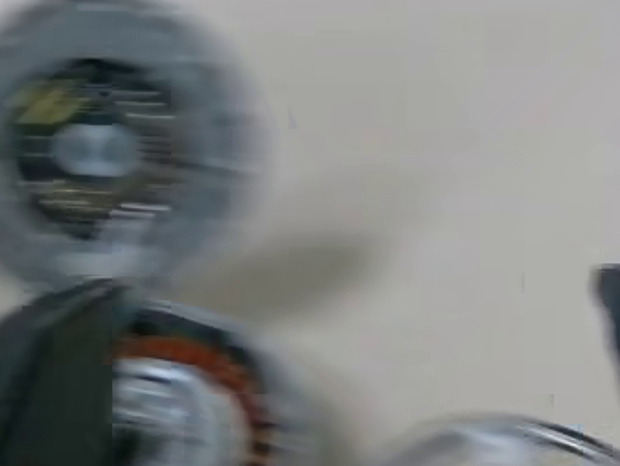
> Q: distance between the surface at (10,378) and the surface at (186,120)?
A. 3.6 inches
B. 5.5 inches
B
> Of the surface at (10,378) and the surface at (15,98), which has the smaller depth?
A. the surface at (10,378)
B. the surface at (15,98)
A
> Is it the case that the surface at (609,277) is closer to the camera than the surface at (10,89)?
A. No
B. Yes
B
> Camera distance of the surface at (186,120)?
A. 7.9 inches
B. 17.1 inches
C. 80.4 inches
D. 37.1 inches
A
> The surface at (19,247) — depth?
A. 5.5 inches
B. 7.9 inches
B
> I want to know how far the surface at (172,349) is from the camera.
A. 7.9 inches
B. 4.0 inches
A
